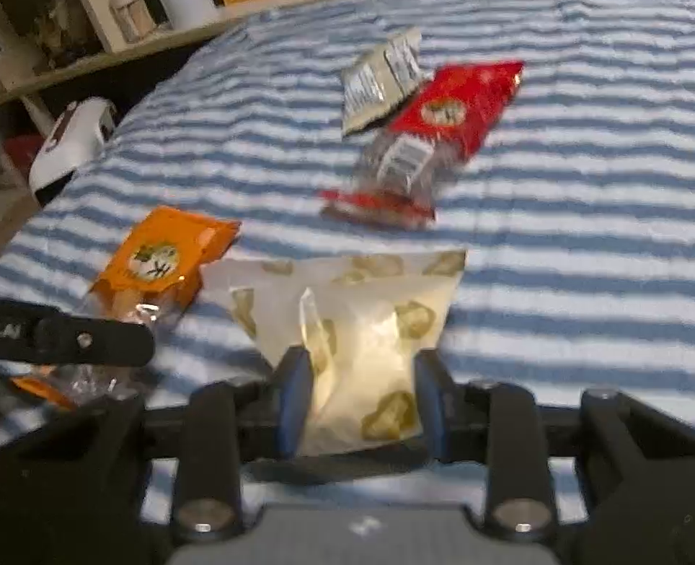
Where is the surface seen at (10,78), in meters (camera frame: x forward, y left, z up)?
(0.875, 0.691, 0.397)

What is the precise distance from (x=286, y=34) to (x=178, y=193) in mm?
212

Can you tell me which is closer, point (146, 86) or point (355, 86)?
point (355, 86)

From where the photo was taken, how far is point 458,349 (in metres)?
0.203

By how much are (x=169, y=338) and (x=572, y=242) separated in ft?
0.623

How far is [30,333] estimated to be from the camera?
163mm

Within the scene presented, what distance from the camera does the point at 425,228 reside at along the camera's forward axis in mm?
247

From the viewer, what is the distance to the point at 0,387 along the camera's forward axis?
0.812ft

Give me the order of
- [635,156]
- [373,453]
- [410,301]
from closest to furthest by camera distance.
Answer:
1. [410,301]
2. [373,453]
3. [635,156]

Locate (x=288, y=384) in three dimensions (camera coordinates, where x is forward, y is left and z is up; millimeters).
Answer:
(111, 12, -21)

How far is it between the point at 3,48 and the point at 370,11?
87.1cm

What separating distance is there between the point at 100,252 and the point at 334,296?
0.221m

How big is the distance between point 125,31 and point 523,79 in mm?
610

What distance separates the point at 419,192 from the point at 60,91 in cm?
86.2

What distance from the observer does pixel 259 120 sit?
13.59 inches

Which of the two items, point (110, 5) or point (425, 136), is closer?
point (425, 136)

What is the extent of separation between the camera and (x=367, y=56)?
313mm

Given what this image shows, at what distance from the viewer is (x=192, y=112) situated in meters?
0.389

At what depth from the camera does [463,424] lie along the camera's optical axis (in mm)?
93

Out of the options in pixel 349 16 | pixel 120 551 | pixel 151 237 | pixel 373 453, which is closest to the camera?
pixel 120 551

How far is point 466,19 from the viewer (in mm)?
362

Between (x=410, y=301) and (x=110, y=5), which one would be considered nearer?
(x=410, y=301)

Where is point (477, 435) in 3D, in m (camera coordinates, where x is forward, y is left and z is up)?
(0.092, -0.023, -0.028)
